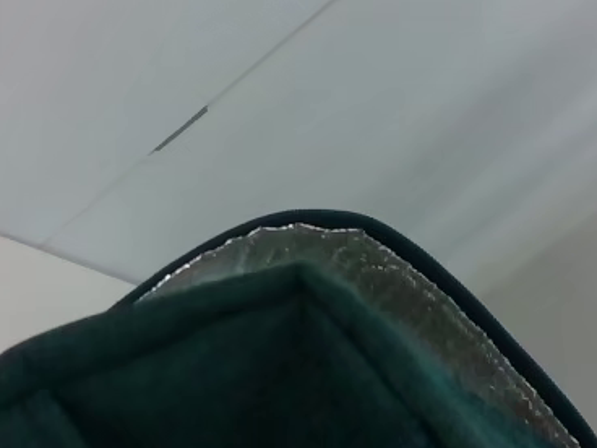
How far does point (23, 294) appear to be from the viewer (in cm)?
58.2

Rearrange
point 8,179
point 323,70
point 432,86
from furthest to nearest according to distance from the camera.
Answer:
point 432,86 → point 323,70 → point 8,179

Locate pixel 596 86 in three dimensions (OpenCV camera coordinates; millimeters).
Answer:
(304, -139, 1035)

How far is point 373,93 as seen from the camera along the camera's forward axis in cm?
74.0

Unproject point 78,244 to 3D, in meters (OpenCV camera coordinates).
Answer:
(-0.149, 0.014, 0.667)

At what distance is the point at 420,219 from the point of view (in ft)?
3.487

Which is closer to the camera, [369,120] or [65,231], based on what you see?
[65,231]

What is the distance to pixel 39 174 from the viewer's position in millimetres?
573

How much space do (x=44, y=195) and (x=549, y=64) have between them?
0.502 meters

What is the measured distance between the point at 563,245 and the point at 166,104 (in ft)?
3.740

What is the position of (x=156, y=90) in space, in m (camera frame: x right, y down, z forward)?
(-0.081, -0.076, 0.571)

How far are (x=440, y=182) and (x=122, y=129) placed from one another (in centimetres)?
48.2

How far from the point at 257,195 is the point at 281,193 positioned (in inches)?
1.19

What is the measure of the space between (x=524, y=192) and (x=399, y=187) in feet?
1.079

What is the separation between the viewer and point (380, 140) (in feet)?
2.688

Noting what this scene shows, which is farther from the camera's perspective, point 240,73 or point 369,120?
point 369,120

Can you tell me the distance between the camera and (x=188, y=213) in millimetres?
724

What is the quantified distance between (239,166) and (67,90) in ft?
0.662

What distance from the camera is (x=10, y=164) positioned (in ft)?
1.803

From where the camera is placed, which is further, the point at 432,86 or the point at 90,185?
the point at 432,86

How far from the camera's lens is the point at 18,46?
18.79 inches

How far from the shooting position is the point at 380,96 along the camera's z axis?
75.3cm

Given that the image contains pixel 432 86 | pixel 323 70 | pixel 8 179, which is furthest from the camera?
pixel 432 86
